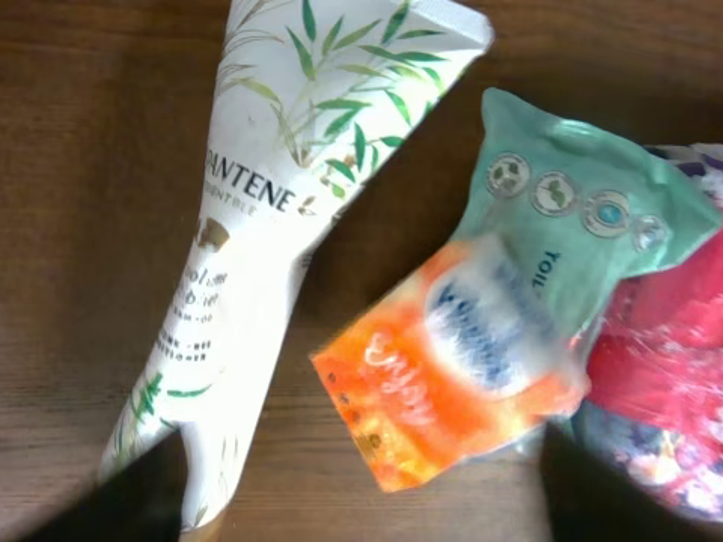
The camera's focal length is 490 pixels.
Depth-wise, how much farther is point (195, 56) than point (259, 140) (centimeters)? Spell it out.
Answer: four centimetres
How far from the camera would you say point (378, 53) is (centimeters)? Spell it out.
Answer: thirteen centimetres
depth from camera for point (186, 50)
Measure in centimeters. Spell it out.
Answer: sixteen centimetres
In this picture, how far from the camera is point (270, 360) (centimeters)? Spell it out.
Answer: sixteen centimetres
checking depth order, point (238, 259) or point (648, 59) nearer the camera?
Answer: point (238, 259)
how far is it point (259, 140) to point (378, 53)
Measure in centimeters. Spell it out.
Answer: four centimetres
